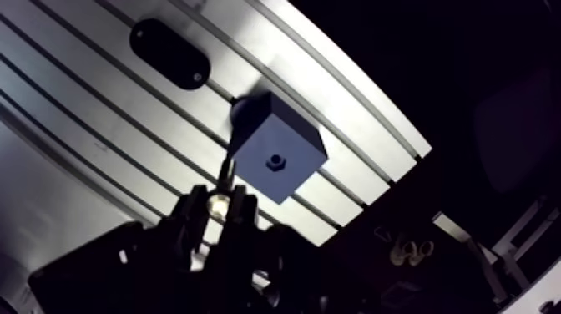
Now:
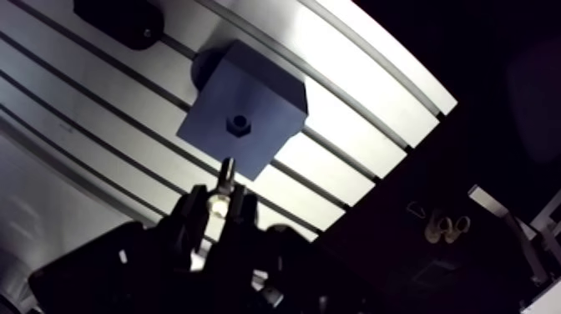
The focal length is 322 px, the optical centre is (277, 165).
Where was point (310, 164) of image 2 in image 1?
[314, 191]
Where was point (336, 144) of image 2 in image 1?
[336, 177]
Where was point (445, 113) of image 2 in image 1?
[422, 156]
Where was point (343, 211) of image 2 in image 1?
[336, 231]
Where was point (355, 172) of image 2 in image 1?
[348, 199]
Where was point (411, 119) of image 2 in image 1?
[395, 159]
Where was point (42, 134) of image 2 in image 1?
[74, 149]
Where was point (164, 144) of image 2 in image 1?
[195, 170]
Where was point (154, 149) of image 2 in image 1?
[185, 173]
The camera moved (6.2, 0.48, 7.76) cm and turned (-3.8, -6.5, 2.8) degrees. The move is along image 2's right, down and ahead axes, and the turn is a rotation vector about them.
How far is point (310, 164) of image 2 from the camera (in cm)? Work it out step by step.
In image 1: (314, 191)
Lens distortion: small
Without the rotation = (314, 191) rotated by (3.8, 6.5, -2.8) degrees = (352, 167)
Parallax in x = 352 - 310 = 42 px
Pixels from centre = 352 - 277 = 75 px
Depth = (focal length * move right - pixels from centre * move ahead) / parallax = (322 * 6.2 - 75 * 7.76) / 42 = (1996.4 - 582) / 42 = 1414.4 / 42 = 33.7 cm
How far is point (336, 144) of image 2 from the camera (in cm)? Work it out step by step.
In image 1: (336, 177)
Lens distortion: small
Without the rotation = (336, 177) rotated by (3.8, 6.5, -2.8) degrees = (375, 152)
Parallax in x = 375 - 336 = 39 px
Pixels from centre = 375 - 277 = 98 px
Depth = (focal length * move right - pixels from centre * move ahead) / parallax = (322 * 6.2 - 98 * 7.76) / 39 = (1996.4 - 760.48) / 39 = 1235.92 / 39 = 31.7 cm
